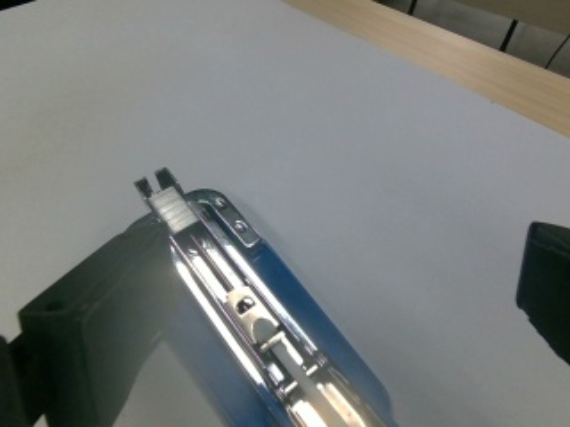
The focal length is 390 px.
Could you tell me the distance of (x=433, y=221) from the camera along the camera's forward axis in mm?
188

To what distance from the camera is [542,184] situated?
198mm

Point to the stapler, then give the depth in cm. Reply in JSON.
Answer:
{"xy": [264, 303], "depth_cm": 13.5}

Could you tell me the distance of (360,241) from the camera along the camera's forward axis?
18.5 centimetres

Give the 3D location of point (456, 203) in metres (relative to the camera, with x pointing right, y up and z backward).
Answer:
(0.089, 0.005, -0.194)

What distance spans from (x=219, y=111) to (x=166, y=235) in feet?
0.604

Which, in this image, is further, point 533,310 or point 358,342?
point 358,342

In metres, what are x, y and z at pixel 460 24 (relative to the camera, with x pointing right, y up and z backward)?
(0.593, 0.641, -1.260)

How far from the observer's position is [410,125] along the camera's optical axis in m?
0.234

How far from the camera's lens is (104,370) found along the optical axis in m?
0.064

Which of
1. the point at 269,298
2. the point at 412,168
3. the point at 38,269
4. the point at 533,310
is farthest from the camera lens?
the point at 412,168

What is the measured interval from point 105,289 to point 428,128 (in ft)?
0.695

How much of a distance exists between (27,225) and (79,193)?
29 mm

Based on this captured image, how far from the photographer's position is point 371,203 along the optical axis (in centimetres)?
19.8

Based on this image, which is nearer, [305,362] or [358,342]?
[305,362]

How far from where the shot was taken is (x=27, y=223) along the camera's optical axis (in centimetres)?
20.7

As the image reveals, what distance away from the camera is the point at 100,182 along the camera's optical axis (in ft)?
0.728

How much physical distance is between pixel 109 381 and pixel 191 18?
343 mm
